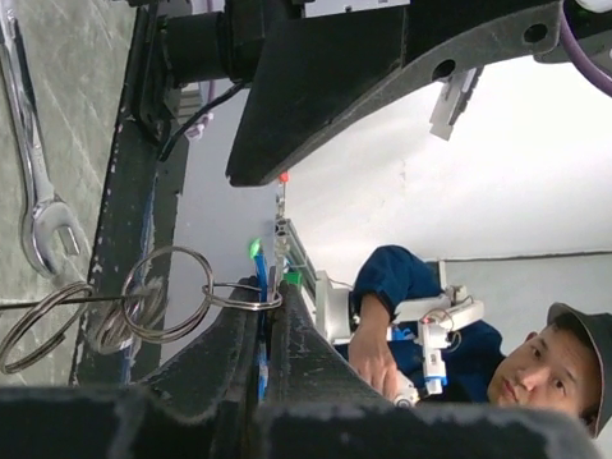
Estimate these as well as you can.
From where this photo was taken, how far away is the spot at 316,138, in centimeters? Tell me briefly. Relative to the camera, the spot at 316,138 sits at a depth of 16.8 cm.
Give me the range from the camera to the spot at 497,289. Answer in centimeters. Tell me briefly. The depth of the spot at 497,289 is 269.1 cm.
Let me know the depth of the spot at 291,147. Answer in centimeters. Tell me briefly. The spot at 291,147 has a depth from the camera of 16.8 cm.
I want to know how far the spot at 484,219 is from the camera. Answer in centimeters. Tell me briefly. In camera coordinates, the spot at 484,219 has a depth of 225.0 cm.
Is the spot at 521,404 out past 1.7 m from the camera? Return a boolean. false
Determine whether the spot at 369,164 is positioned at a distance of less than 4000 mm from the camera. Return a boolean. true
